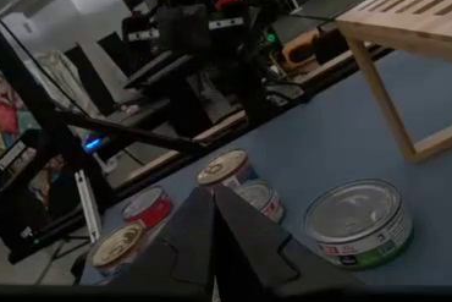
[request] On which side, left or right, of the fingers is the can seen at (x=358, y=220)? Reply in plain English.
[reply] With respect to the fingers, the can seen at (x=358, y=220) is located on the right.
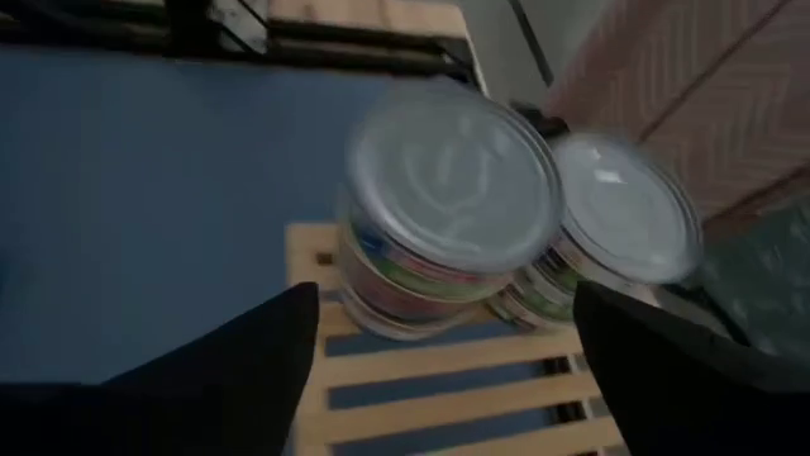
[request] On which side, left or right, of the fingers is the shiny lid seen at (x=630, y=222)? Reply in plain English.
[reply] With respect to the fingers, the shiny lid seen at (x=630, y=222) is located on the right.
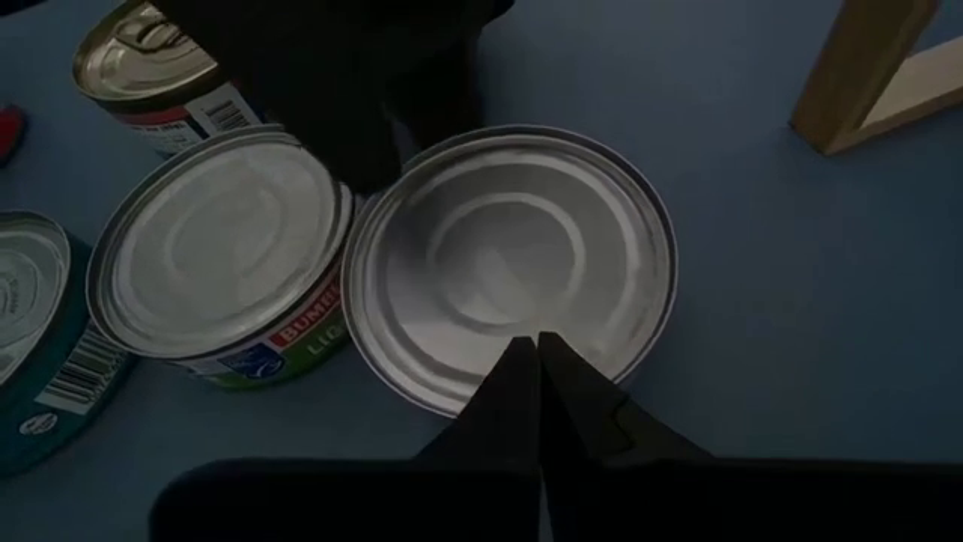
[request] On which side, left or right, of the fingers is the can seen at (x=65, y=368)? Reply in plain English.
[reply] With respect to the fingers, the can seen at (x=65, y=368) is located on the left.
